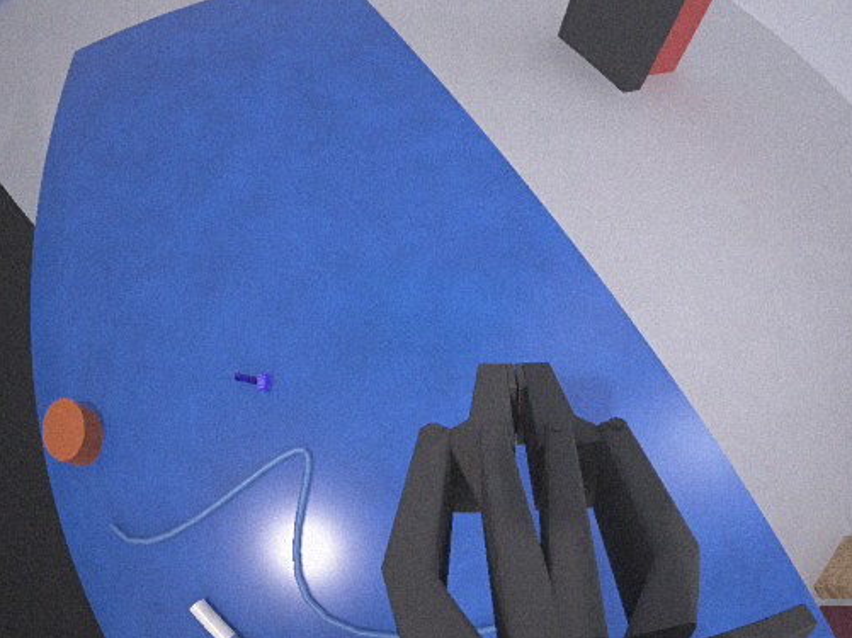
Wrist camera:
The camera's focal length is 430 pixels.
up/down in my cam frame to face the battery at pixel x=221, y=632
Tell me briefly.
Answer:
Nudge it down.
up/down in my cam frame to face the bolt at pixel x=255, y=380
Tell me briefly.
Answer:
Nudge it down.
up/down in my cam frame to face the cylinder at pixel x=72, y=432
Tell me briefly.
Answer:
Nudge it down.
up/down in my cam frame to face the spot at pixel x=272, y=131
Tell me briefly.
Answer:
Nudge it up.
up/down in my cam frame to face the spot at pixel x=210, y=574
Tell me briefly.
Answer:
Nudge it down.
up/down in my cam frame to face the spot at pixel x=482, y=187
Tell me briefly.
Answer:
Nudge it up.
How far do I need to slide sideways to line up with the spot at pixel x=210, y=574 (mm)? Roughly is fine. Tell me briefly.
Answer:
I'd say 200mm left.
